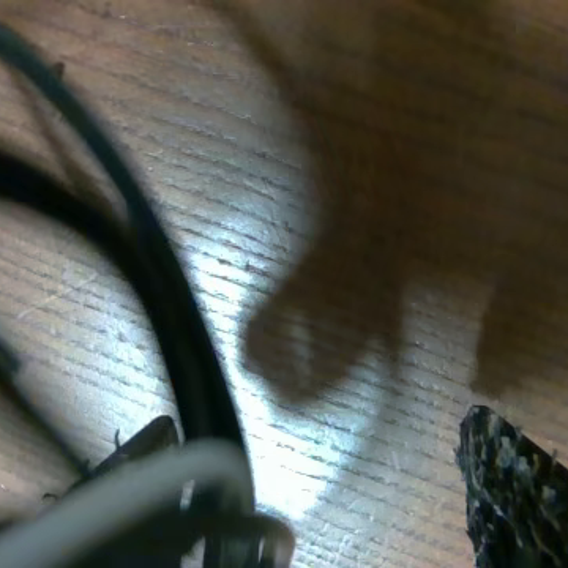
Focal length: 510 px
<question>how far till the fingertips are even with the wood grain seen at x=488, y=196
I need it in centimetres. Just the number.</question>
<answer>2</answer>
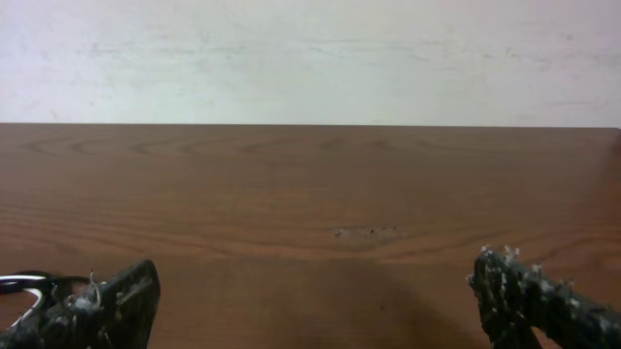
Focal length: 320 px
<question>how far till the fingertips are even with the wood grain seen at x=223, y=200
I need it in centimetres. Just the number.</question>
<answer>28</answer>
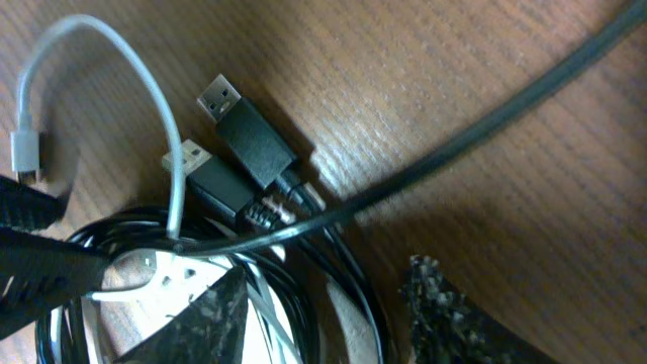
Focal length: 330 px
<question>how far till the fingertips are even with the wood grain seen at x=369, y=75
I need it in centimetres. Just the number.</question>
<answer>3</answer>
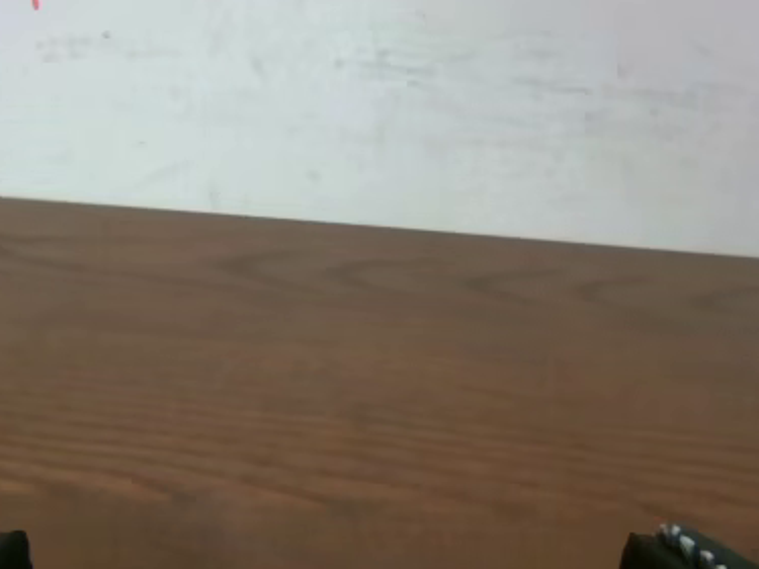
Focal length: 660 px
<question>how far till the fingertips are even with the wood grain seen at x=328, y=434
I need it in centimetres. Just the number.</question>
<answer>23</answer>
